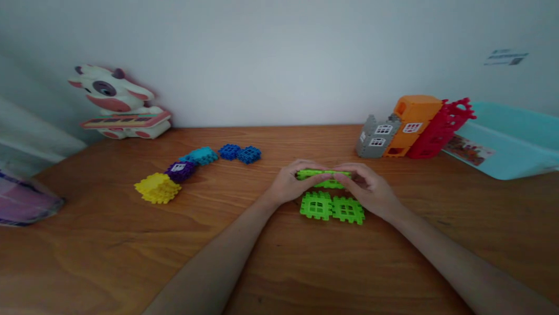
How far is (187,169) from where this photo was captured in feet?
1.34

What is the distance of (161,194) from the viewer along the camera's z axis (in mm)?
357

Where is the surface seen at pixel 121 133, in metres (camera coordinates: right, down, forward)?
(-0.570, -0.116, 0.568)

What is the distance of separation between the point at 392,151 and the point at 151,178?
0.60m

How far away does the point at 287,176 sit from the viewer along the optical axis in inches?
12.64

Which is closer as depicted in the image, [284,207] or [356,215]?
[356,215]

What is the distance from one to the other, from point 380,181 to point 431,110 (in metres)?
0.21

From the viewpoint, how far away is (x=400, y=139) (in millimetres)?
375

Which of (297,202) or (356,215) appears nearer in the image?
(356,215)

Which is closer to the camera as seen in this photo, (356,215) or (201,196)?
(356,215)

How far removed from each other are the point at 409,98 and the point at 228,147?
46.8cm

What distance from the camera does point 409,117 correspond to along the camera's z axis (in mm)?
320

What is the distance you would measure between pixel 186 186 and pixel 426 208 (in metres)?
0.51

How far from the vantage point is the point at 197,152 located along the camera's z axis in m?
0.46

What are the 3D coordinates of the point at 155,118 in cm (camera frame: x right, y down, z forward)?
(-43.2, -17.8, 54.1)

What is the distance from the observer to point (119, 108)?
1.676ft

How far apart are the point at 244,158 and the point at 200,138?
0.26 metres

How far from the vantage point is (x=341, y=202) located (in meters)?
0.34

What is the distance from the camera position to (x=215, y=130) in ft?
2.09

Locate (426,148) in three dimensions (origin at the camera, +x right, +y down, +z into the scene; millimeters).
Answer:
(348, -29, 390)

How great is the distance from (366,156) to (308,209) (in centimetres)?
24.4
